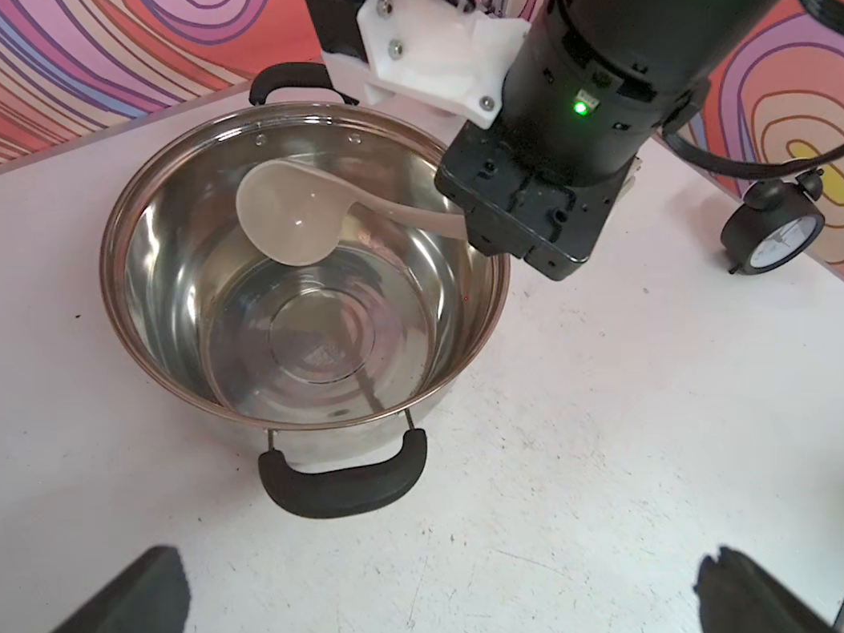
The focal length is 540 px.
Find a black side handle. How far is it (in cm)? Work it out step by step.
Pixel: (337, 493)
Edges: (263, 485), (423, 467)
Span in the image = sqrt((423 - 263)**2 + (485 - 467)**2) = 161 px
True span ~ 7.9 cm
Distance from the camera = focal length * true span / span in the image = 540 * 7.9 / 161 = 26.5 cm
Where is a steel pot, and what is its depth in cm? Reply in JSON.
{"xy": [321, 353], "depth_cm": 43.7}
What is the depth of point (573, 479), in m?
0.412
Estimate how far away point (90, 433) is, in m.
0.375
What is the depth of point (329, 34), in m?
0.230
